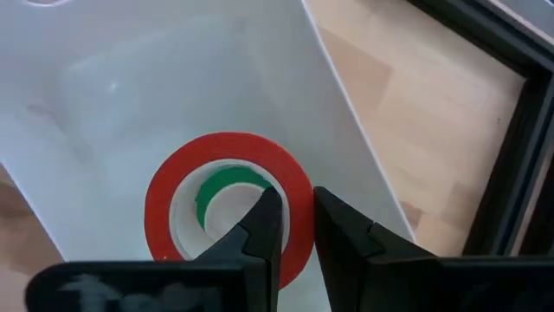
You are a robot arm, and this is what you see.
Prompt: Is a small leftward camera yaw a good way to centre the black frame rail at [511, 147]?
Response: no

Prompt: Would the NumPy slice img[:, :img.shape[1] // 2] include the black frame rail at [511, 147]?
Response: no

